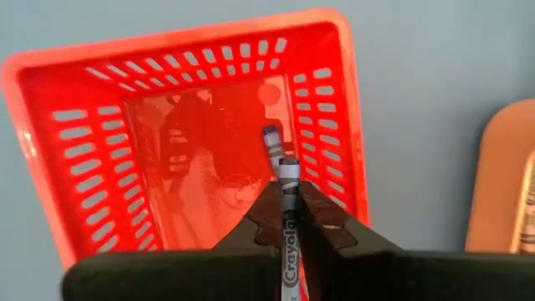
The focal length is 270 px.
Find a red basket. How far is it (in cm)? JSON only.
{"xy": [142, 111], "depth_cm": 14.1}
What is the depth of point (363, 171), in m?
0.101
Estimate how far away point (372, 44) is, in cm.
14.8
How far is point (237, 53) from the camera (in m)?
0.103
